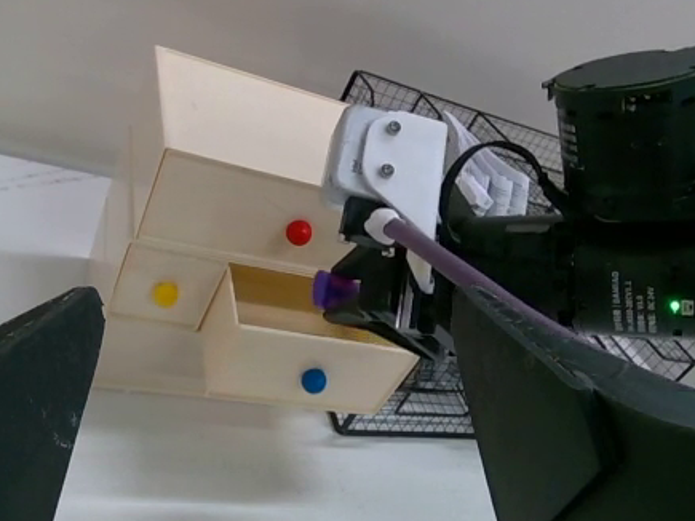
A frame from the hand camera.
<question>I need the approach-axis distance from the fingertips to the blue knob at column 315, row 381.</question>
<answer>122 mm</answer>
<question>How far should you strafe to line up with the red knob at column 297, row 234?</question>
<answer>right 7 mm</answer>
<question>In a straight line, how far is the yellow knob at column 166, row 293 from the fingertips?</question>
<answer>333 mm</answer>
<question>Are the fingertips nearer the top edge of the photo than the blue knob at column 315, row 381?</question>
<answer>yes</answer>
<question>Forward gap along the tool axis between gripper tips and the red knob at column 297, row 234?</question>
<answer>203 mm</answer>
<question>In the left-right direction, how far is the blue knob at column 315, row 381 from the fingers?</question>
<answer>right 20 mm</answer>
